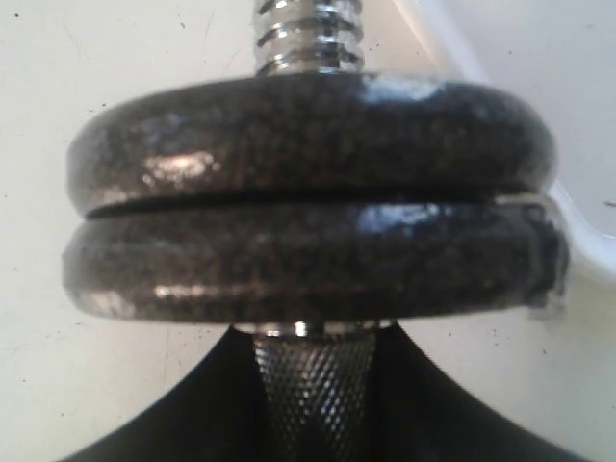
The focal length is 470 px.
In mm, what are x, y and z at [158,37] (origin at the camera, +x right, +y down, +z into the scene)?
(-53, -61, 170)

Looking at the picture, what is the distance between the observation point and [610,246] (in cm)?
16.1

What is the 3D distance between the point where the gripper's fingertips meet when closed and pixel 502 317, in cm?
7.3

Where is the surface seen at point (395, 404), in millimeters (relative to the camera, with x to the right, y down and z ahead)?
(14, 31, 75)

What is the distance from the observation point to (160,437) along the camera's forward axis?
0.06 m

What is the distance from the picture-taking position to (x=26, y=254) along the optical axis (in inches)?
6.47

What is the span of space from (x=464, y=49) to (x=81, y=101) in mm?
141

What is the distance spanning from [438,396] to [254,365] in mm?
33

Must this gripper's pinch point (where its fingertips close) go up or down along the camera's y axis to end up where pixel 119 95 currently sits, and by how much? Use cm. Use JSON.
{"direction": "up", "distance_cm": 7.2}

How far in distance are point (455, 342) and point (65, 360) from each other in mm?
128

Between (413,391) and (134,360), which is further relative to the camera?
(134,360)

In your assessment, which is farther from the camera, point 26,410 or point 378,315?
point 26,410

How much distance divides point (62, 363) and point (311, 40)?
0.14 m

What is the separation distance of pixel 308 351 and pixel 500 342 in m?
0.10

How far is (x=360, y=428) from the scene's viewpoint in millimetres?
83

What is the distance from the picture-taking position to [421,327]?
155 millimetres

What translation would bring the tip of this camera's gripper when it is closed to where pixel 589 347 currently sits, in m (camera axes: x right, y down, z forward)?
(0.092, 0.014, 0.039)

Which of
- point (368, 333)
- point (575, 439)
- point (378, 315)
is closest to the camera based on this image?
point (378, 315)

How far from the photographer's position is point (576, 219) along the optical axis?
162 millimetres

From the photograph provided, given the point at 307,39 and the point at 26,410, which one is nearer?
the point at 307,39

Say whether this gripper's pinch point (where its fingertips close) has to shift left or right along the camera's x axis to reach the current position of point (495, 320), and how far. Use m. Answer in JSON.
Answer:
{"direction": "right", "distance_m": 0.060}

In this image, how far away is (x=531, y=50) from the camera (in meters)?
0.18

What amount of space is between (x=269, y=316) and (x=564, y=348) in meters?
0.14

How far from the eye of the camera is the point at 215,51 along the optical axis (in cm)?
16.9

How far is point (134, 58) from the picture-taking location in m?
0.17

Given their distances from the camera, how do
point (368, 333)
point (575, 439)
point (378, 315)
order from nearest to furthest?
point (378, 315) < point (368, 333) < point (575, 439)

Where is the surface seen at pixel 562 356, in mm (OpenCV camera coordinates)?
(84, 48, 157)
